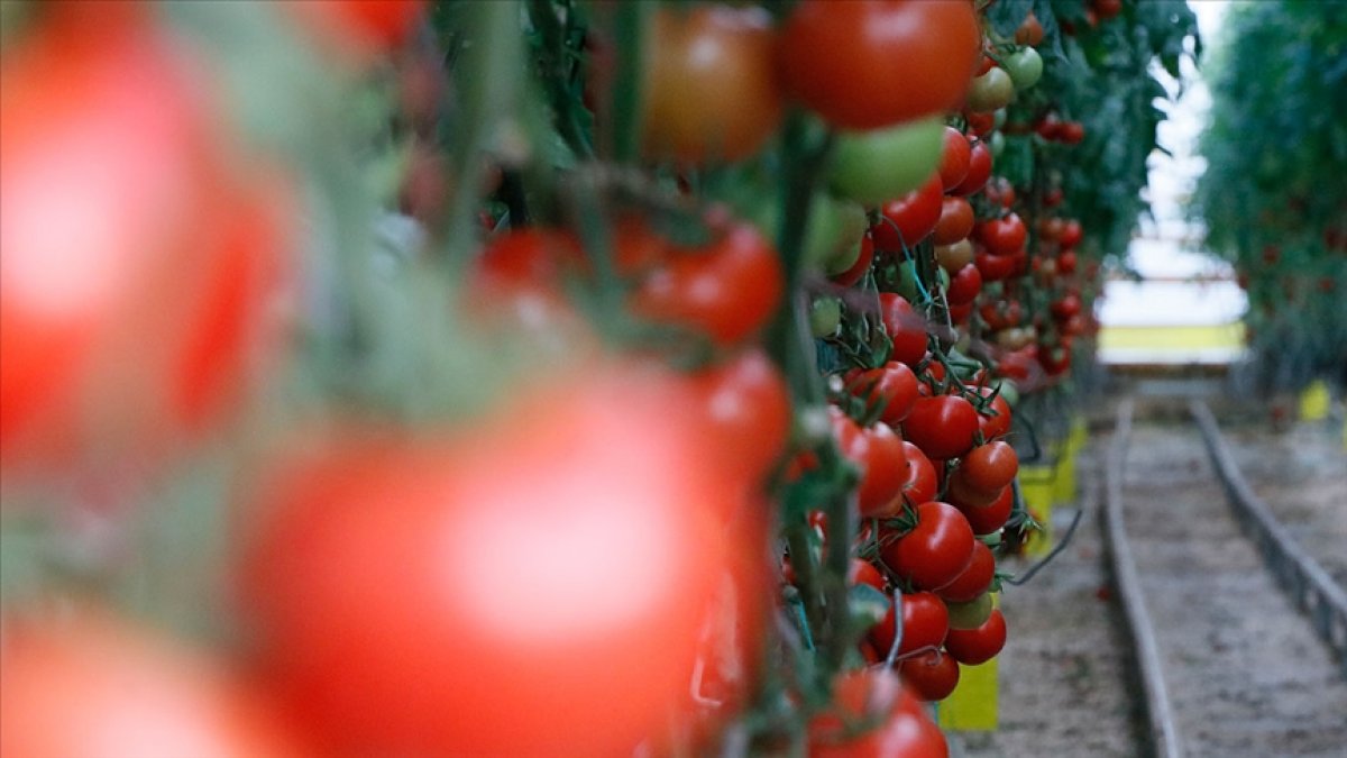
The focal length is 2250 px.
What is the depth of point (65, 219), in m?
0.31
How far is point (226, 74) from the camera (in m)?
0.32
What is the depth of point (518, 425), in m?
0.33
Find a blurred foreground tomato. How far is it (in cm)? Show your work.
Position in the image: (494, 575)
Edge pixels: (256, 639), (736, 507)
Apparent size = √((736 - 256)² + (639 - 507)²) = 498 px
True size ≈ 7.3 cm
Distance = focal length · true size / apparent size = 2250 · 7.3 / 498 = 33.0 cm
